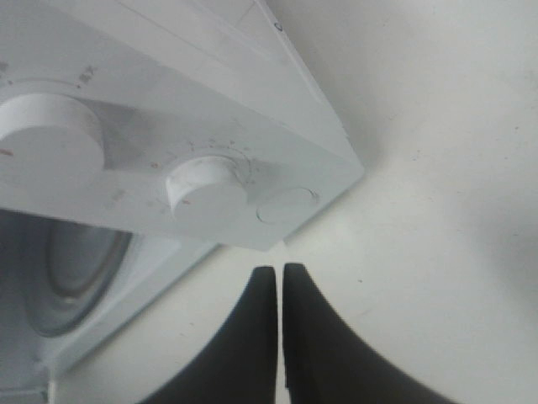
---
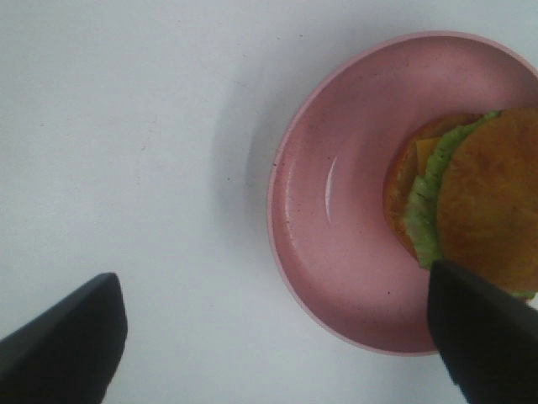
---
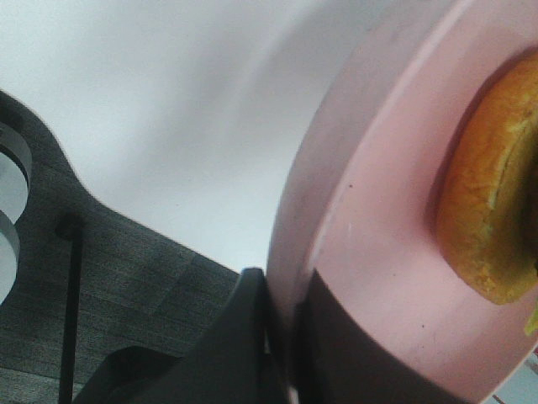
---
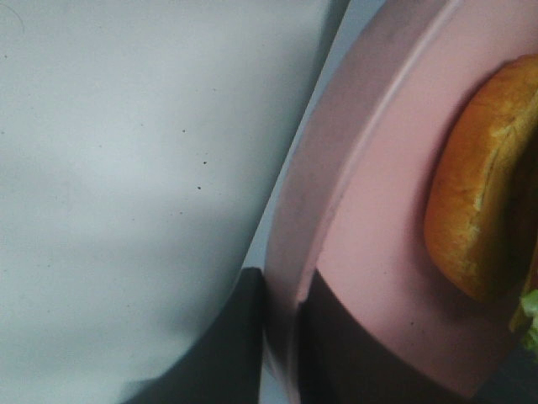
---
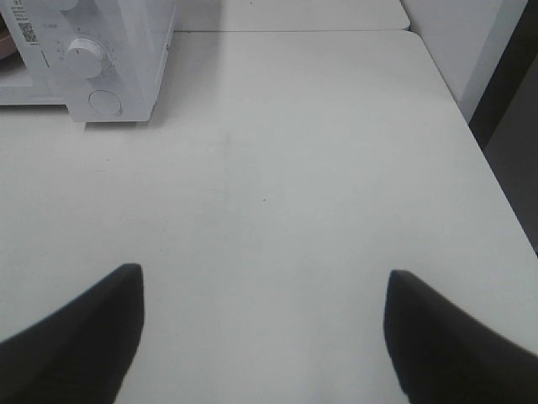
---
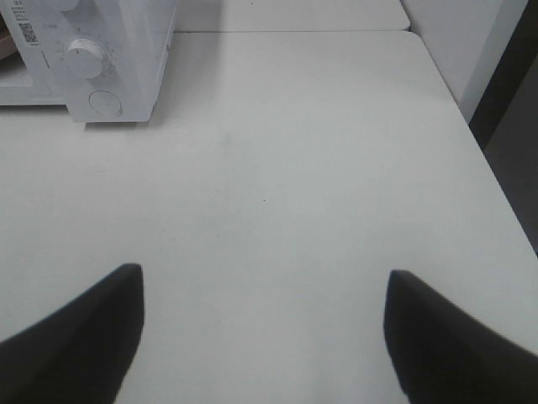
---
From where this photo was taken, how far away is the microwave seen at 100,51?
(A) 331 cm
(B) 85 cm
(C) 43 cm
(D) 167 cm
(C)
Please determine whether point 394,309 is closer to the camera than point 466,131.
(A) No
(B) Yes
(B)
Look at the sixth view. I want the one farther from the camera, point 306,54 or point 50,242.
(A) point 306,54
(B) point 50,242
(A)
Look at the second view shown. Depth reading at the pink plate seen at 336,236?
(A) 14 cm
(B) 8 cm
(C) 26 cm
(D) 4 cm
(C)
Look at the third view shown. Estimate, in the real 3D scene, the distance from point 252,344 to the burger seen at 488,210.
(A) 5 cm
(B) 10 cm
(B)
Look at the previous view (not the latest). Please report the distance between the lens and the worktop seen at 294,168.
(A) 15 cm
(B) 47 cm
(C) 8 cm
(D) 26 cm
(B)
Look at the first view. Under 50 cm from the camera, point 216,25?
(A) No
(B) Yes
(B)
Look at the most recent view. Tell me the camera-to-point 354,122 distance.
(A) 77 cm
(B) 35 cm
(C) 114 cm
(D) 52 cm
(D)
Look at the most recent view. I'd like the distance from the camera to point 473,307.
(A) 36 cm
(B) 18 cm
(A)
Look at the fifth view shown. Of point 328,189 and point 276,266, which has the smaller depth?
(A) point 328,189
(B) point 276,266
(B)
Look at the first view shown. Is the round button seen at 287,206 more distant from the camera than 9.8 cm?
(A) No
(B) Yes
(B)
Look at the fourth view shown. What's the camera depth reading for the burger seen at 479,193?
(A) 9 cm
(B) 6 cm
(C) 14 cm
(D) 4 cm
(C)
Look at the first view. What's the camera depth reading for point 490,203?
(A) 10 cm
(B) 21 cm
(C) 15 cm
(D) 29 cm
(B)
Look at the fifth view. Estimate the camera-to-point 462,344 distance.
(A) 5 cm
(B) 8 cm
(B)
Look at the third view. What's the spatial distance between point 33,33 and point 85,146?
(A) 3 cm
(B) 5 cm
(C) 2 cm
(B)
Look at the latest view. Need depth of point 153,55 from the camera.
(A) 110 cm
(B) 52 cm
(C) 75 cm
(B)
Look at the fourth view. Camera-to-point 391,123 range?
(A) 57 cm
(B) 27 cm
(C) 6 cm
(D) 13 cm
(D)
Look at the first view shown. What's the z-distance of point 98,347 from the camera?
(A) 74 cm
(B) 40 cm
(B)
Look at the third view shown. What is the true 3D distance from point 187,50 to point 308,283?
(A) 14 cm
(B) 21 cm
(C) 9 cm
(A)
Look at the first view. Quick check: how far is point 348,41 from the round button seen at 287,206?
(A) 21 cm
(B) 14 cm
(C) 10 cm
(B)
